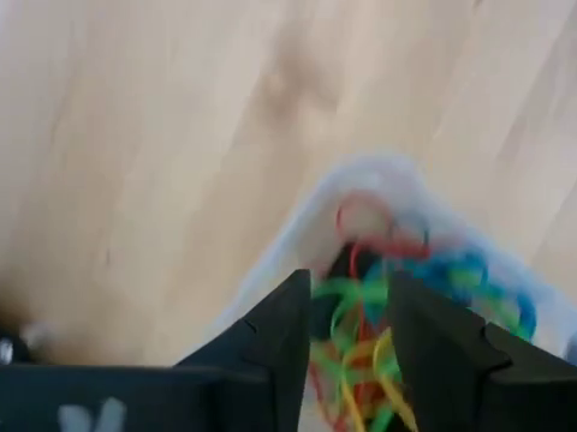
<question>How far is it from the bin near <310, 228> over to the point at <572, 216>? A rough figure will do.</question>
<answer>approx. 0.15 m</answer>
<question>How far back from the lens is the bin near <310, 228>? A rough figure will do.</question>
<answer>approx. 0.22 m</answer>
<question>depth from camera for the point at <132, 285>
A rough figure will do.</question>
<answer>approx. 0.23 m</answer>
